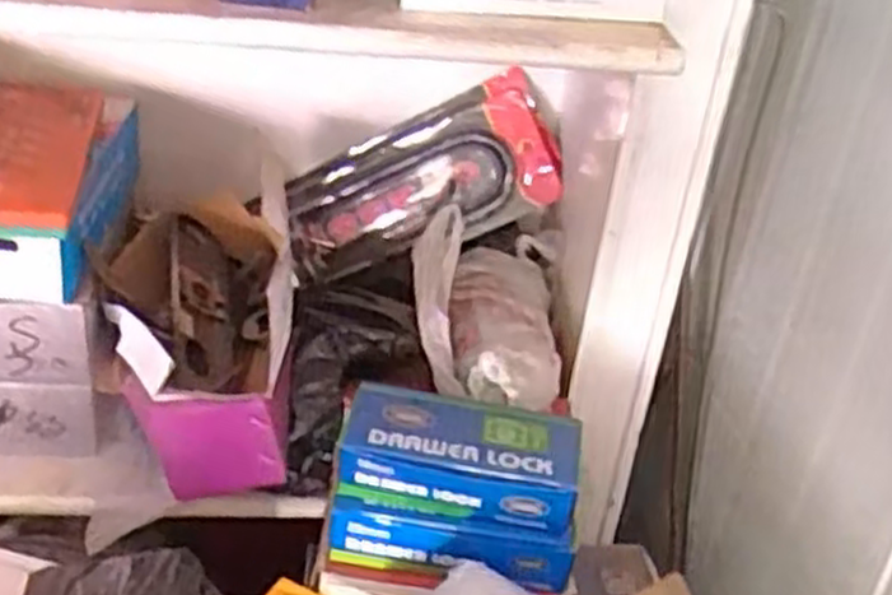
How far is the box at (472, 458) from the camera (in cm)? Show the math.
Opposite edges: (338, 439), (578, 480)
Real size ≈ 18.2 cm
Size in pixels = √((578 - 338)² + (480 - 439)²) = 243 px
Focal length ≈ 1030 px
Distance = focal length · real size / size in pixels = 1030 · 18.2 / 243 = 77.1 cm
